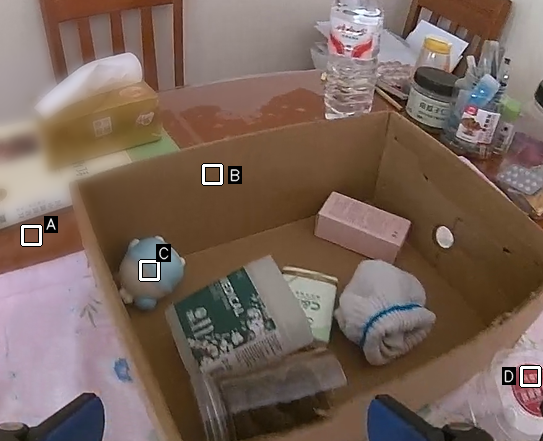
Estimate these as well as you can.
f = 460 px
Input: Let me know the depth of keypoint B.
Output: 0.351m
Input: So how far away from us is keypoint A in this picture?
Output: 0.398m
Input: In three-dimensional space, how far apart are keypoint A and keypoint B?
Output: 0.193m
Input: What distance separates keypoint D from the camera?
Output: 0.281m
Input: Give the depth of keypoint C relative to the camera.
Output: 0.323m
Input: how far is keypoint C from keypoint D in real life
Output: 0.289m
